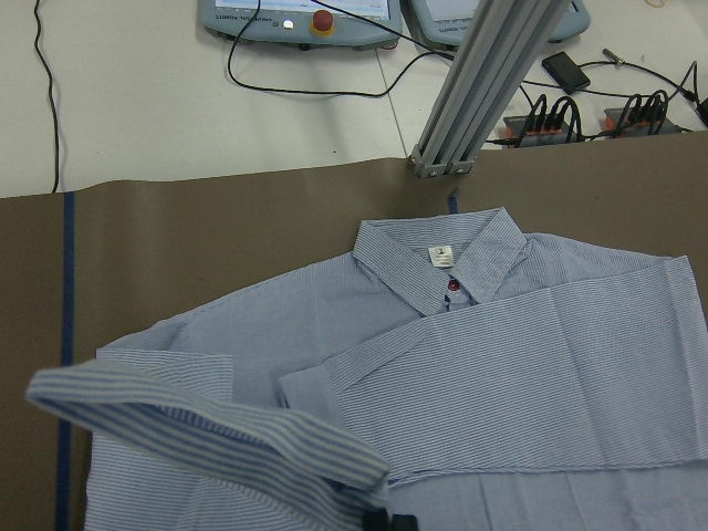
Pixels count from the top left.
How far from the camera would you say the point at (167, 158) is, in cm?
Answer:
67.0 cm
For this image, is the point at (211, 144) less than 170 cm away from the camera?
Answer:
Yes
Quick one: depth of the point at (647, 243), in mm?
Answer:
599 mm
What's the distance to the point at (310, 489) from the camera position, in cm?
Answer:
18.7 cm
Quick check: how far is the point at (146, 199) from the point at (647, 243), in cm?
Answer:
56.0 cm
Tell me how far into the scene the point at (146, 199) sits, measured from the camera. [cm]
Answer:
52.5 cm
